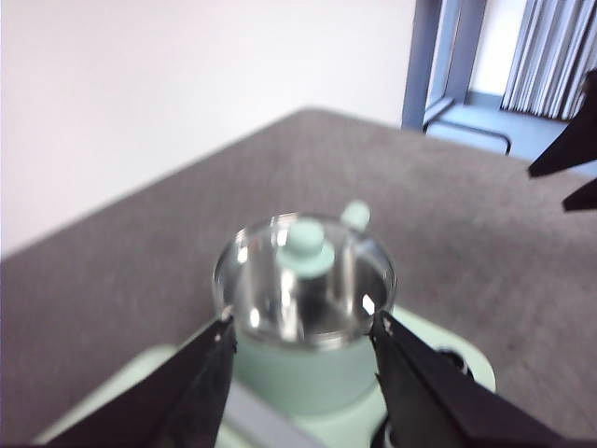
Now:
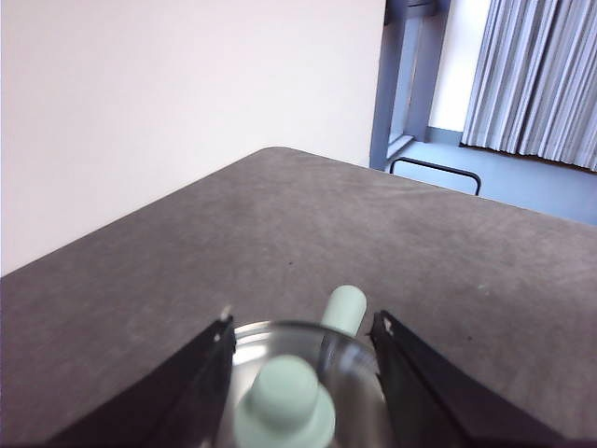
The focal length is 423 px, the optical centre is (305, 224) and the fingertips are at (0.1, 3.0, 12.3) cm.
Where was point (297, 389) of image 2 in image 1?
[310, 235]
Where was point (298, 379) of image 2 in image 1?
[312, 231]
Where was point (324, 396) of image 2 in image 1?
[328, 246]
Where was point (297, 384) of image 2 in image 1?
[310, 233]
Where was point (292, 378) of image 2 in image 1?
[308, 230]
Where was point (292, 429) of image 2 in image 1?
[307, 256]
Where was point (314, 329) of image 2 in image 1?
[331, 221]
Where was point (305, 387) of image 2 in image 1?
[315, 235]
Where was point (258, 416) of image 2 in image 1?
[289, 250]
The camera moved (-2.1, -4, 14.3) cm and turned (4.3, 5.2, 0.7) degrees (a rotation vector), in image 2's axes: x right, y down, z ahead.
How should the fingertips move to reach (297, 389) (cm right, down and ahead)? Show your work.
In image 1: (310, 235)
Lens distortion: small
Corrected for the turn = (310, 235) rotated by (-4.3, -5.2, -0.7) degrees = (272, 267)
Parallax in y = 267 - 389 = -122 px
Pixels from centre = 267 - 224 = 43 px
Depth = (focal length * move down - pixels from centre * move ahead) / parallax = (423 * (-4) - 43 * 14.3) / (-122) = (-1692 - 614.9) / (-122) = -2306.9 / (-122) = 18.9 cm
Right of the camera = (x - centre x) * depth / focal length = (297 - 305) * 18.9 / 423 = -0.4 cm
Down from the camera = (y - centre y) * depth / focal length = (389 - 224) * 18.9 / 423 = 7.4 cm
From the fingertips = (right, down, depth) - fingertips = (-0.4, 7.4, 18.9) - (0.1, 3.0, 12.3) = (-0.5, 4.4, 6.6) cm
Would closing now pinch that exact spot? no
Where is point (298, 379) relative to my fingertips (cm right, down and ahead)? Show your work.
In image 1: (312, 231)
Lens distortion: small
Corrected for the turn = (312, 231) rotated by (-4.3, -5.2, -0.7) degrees = (274, 263)
Parallax in y = 263 - 379 = -116 px
Pixels from centre = 263 - 224 = 39 px
Depth = (focal length * move down - pixels from centre * move ahead) / parallax = (423 * (-4) - 39 * 14.3) / (-116) = (-1692 - 557.7) / (-116) = -2249.7 / (-116) = 19.4 cm
Right of the camera = (x - centre x) * depth / focal length = (298 - 305) * 19.4 / 423 = -0.3 cm
Down from the camera = (y - centre y) * depth / focal length = (379 - 224) * 19.4 / 423 = 7.1 cm
From the fingertips = (right, down, depth) - fingertips = (-0.3, 7.1, 19.4) - (0.1, 3.0, 12.3) = (-0.4, 4.1, 7.1) cm
Would closing now pinch that exact spot? no
